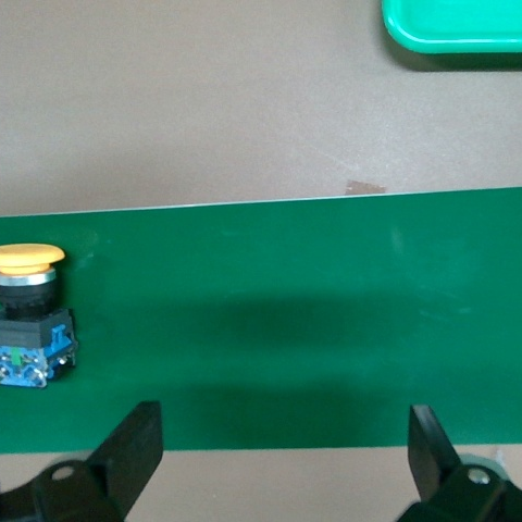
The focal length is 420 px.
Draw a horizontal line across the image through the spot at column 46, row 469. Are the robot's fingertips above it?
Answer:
yes
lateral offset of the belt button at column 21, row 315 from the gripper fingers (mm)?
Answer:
left 155 mm
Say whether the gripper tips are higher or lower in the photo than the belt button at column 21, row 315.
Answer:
lower
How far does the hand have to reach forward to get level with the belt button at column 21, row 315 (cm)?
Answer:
8 cm
